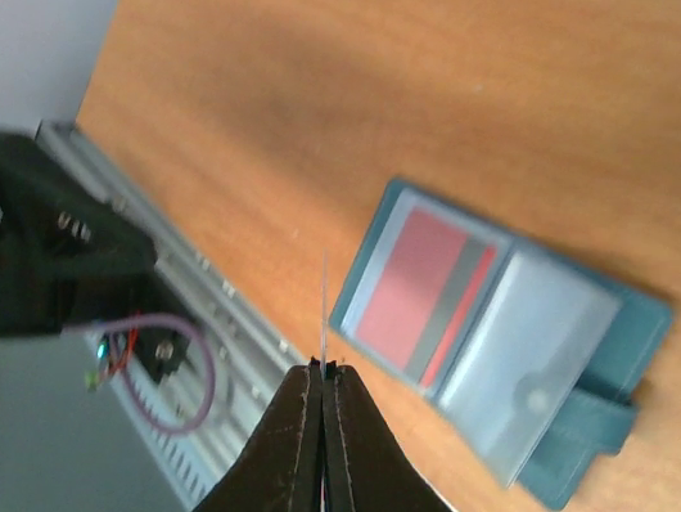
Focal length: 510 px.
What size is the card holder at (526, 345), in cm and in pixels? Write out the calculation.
Actual size ≈ 16.2 cm
Opposite edges: (344, 283), (635, 419)
Apparent size = √((635 − 344)² + (419 − 283)²) = 321 px
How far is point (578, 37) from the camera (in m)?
0.249
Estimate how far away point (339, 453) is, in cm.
6.6
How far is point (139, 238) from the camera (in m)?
0.193
